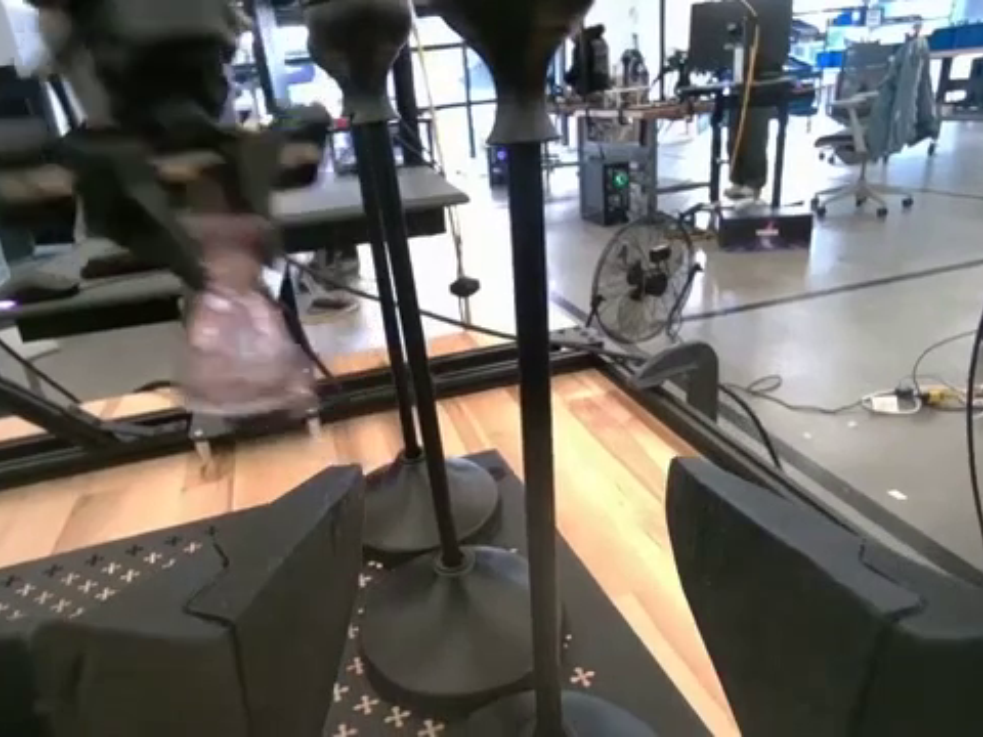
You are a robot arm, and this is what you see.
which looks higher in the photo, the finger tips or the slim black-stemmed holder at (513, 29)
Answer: The slim black-stemmed holder at (513, 29).
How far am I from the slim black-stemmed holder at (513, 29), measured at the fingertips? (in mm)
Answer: Approx. 69 millimetres.
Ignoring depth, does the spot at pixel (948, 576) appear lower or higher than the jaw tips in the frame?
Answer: Lower.
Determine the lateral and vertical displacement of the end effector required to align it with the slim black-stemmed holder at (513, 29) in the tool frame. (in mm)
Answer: 3 millimetres left, 68 millimetres up.
